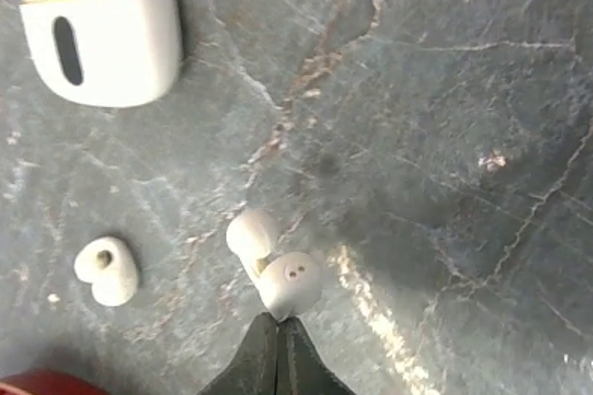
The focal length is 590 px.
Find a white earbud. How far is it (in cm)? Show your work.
Position in the image: (103, 264)
Edges: (89, 245), (130, 297)
Size in pixels = sqrt((130 - 89)^2 + (297 - 245)^2) = 66 px
Actual size: about 2.6 cm
Depth = focal length * actual size / size in pixels = 590 * 2.6 / 66 = 23.2 cm
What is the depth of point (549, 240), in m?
0.12
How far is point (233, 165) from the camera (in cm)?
17.2
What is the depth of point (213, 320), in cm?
20.4
